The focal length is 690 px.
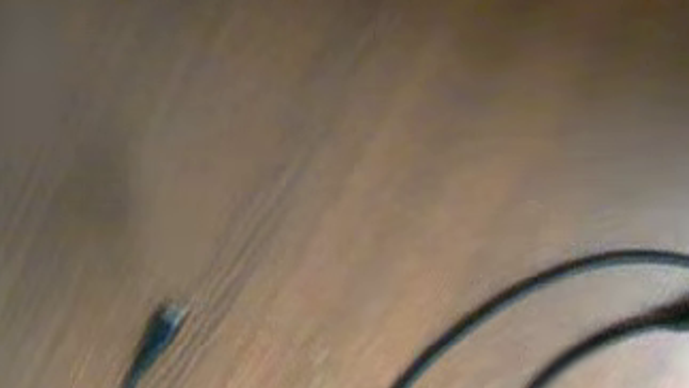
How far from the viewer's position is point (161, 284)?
0.405 m

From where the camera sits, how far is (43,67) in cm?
42.6

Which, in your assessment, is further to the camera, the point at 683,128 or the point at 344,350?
the point at 344,350

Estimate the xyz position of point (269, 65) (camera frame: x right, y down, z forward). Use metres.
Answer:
(-0.042, -0.072, 0.394)

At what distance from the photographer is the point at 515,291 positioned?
36.0cm

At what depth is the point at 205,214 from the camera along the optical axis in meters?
0.400

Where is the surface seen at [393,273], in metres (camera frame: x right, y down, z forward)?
(0.026, 0.044, 0.374)

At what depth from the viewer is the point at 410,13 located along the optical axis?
37.7cm

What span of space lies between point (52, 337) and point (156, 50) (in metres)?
0.188

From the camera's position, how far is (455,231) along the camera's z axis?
14.48 inches

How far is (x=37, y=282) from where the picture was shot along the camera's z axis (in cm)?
42.4

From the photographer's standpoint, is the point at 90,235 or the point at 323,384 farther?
the point at 90,235

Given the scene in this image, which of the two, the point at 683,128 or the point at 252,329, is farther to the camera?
the point at 252,329

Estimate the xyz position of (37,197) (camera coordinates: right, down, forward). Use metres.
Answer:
(-0.191, 0.002, 0.425)

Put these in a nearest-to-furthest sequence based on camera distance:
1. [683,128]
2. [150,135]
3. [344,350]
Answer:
[683,128] → [344,350] → [150,135]

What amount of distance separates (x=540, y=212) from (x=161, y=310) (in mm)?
222

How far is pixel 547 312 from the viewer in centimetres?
35.6

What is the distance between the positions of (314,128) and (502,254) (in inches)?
4.81

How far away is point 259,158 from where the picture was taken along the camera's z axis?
39.4 cm

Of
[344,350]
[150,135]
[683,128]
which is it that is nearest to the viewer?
[683,128]

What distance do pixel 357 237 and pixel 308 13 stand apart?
126mm

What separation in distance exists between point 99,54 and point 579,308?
309 mm

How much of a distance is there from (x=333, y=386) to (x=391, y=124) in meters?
0.148
